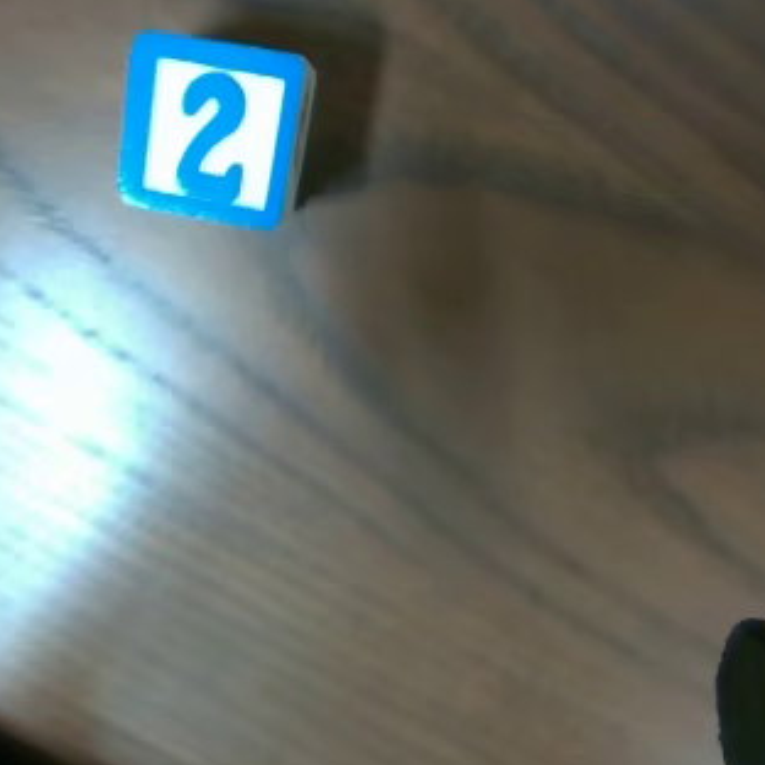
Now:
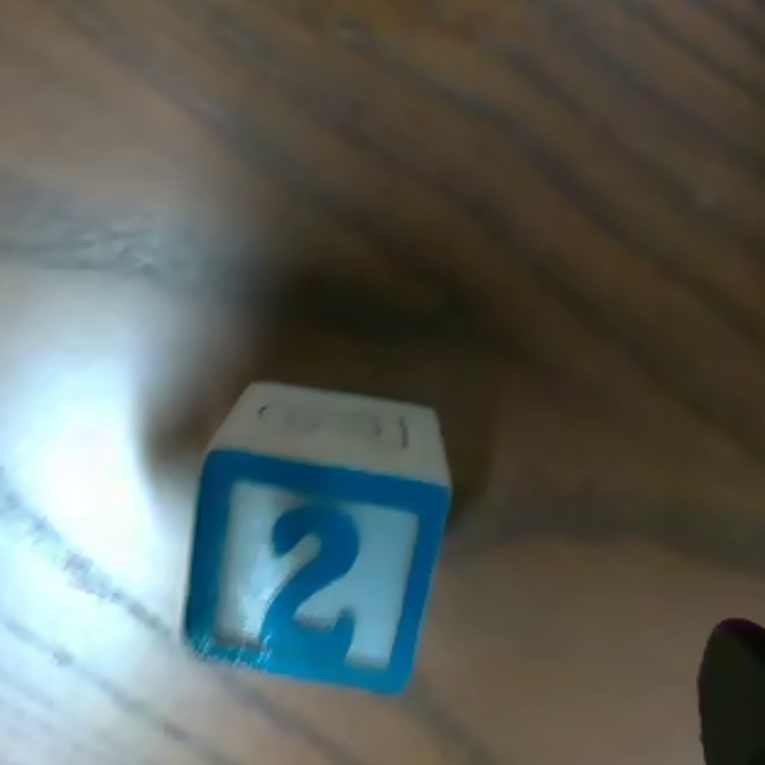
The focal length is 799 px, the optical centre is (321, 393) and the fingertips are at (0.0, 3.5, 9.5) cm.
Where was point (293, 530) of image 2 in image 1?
[198, 96]
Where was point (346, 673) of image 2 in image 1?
[235, 214]
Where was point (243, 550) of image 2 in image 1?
[162, 115]
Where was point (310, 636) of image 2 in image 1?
[209, 186]
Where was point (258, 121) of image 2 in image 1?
out of view
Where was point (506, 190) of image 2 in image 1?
out of view
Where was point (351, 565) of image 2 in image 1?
[239, 125]
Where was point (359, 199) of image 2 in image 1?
out of view
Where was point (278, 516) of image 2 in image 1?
[187, 84]
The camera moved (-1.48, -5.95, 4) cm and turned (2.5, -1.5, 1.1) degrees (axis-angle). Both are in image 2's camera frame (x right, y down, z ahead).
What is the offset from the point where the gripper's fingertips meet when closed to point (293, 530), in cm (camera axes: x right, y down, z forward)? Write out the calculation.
Same point in image 1: (198, 96)
Lens distortion: small
Corrected for the turn = (198, 96) rotated by (-2.5, 1.5, -1.1) degrees = (216, 138)
Parallax in y = 138 - 530 = -392 px
Pixels from centre = 138 - 393 = -255 px
Depth = (focal length × move down - pixels from centre × move ahead) / parallax = (799 × (-5.95) - (-255) × 4) / (-392) = (-4754.05 - (-1020)) / (-392) = -3734.05 / (-392) = 9.5 cm
Right of the camera = (x - centre x) × depth / focal length = (293 - 321) × 9.5 / 799 = -0.3 cm
Down from the camera = (y - centre y) × depth / focal length = (530 - 393) × 9.5 / 799 = 1.6 cm
From the fingertips = (right, down, depth) - fingertips = (-0.3, 1.6, 9.5) - (0.0, 3.5, 9.5) = (-0.3, -1.9, 0.0) cm
Between the fingers? maybe
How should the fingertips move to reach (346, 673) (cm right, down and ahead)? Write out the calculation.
Same point in image 1: (235, 214)
Lens distortion: small
Corrected for the turn = (235, 214) rotated by (-2.5, 1.5, -1.1) degrees = (254, 252)
Parallax in y = 252 - 673 = -421 px
Pixels from centre = 252 - 393 = -141 px
Depth = (focal length × move down - pixels from centre × move ahead) / parallax = (799 × (-5.95) - (-141) × 4) / (-421) = (-4754.05 - (-564)) / (-421) = -4190.05 / (-421) = 10.0 cm
Right of the camera = (x - centre x) × depth / focal length = (346 - 321) × 10.0 / 799 = 0.3 cm
Down from the camera = (y - centre y) × depth / focal length = (673 - 393) × 10.0 / 799 = 3.5 cm
From the fingertips = (right, down, depth) - fingertips = (0.3, 3.5, 10.0) - (0.0, 3.5, 9.5) = (0.3, 0.0, 0.5) cm
Between the fingers? yes
